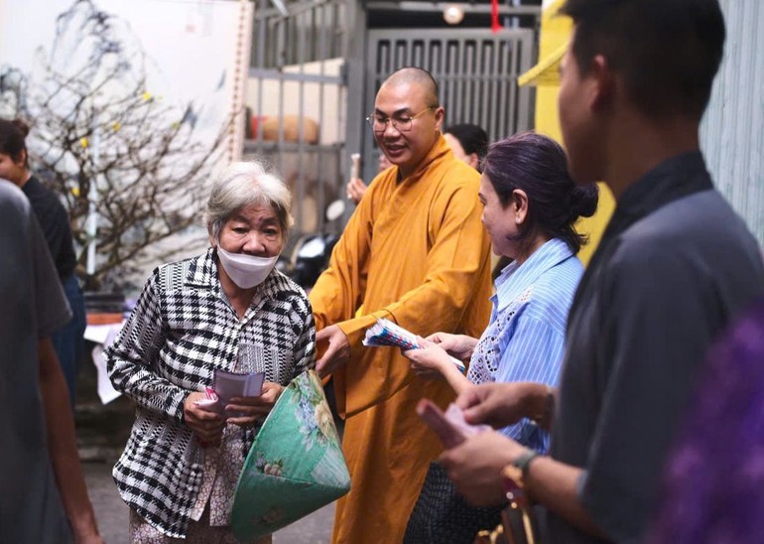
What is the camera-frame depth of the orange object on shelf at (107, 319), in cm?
653.9
